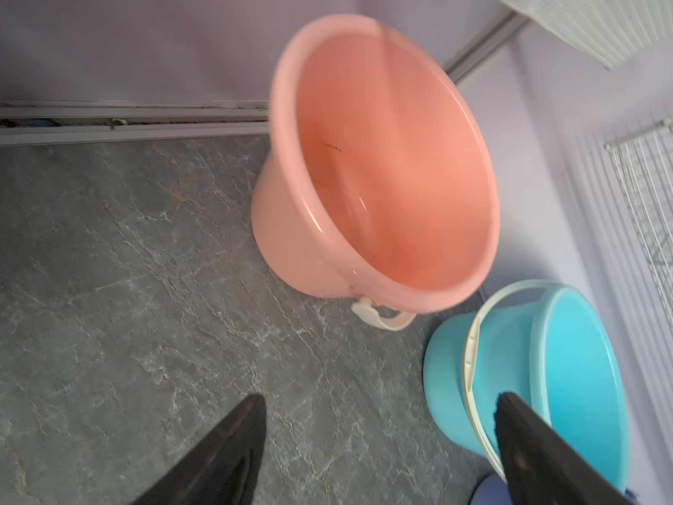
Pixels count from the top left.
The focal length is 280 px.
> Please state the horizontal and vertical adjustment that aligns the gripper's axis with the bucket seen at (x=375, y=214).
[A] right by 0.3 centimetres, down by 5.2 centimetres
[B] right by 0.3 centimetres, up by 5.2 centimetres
[A]
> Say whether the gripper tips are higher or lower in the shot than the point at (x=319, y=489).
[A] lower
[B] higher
[B]
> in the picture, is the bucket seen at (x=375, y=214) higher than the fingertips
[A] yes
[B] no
[A]
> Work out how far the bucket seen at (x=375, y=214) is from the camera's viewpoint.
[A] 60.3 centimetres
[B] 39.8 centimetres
[B]
